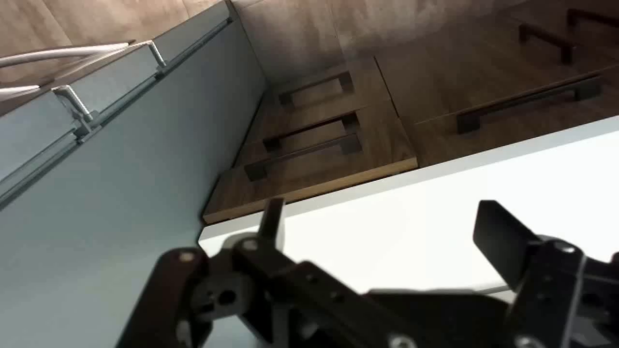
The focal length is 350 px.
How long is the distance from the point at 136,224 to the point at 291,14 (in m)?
0.950

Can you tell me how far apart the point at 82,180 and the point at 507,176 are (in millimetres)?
578

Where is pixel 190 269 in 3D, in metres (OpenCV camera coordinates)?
(-0.035, 0.027, 0.102)

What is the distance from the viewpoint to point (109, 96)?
52.9 centimetres

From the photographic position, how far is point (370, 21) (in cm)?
121.7

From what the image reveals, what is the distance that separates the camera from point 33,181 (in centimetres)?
40.7

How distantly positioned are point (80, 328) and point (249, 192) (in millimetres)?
318

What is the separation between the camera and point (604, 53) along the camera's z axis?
0.682 m

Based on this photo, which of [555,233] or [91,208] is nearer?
[91,208]

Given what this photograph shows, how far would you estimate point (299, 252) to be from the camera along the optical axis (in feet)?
1.985

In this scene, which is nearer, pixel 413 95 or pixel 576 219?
pixel 576 219

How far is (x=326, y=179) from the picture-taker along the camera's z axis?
1.938 ft

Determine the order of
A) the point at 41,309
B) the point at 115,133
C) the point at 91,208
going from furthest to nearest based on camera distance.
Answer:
the point at 115,133 → the point at 91,208 → the point at 41,309

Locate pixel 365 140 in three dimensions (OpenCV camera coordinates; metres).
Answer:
(0.099, -0.065, 0.665)

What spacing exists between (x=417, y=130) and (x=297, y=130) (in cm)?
28.1

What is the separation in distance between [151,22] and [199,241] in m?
0.979

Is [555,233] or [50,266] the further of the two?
[555,233]

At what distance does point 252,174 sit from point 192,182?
0.114 m

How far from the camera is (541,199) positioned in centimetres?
52.9

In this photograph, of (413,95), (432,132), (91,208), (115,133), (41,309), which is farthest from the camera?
(413,95)

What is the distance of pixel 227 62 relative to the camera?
998 millimetres

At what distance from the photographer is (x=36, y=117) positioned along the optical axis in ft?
1.402

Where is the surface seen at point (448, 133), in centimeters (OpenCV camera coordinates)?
(23.3, -7.2, 61.1)
